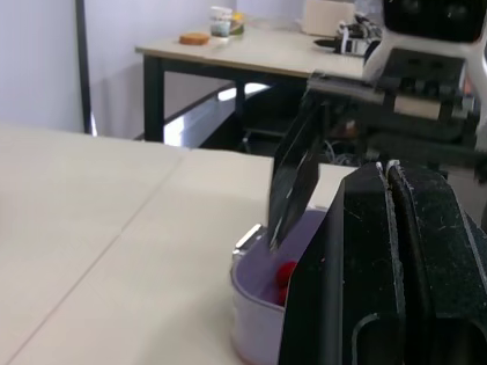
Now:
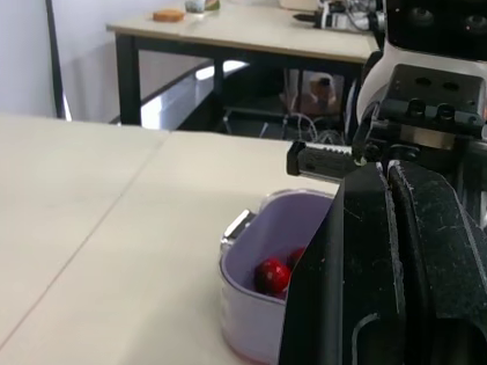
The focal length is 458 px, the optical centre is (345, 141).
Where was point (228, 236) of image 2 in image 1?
[240, 248]
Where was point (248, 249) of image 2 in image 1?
[259, 260]
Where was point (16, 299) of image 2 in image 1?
[40, 301]
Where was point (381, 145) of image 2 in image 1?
moved
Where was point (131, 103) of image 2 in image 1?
[155, 122]
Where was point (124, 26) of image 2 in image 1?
[152, 48]
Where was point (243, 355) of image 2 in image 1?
[250, 363]
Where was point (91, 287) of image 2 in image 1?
[110, 293]
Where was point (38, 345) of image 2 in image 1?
[58, 345]
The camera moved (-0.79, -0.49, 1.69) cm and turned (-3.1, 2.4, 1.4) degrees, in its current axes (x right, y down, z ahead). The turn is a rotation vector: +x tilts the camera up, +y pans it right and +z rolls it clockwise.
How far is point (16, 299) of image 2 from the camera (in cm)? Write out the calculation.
Match in image 1: (40, 301)
Lens distortion: too large to triangulate
Depth ≈ 35.8 cm
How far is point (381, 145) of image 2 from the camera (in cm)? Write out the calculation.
Match in image 1: it moved, so can't triangulate
Depth ≈ 16.3 cm
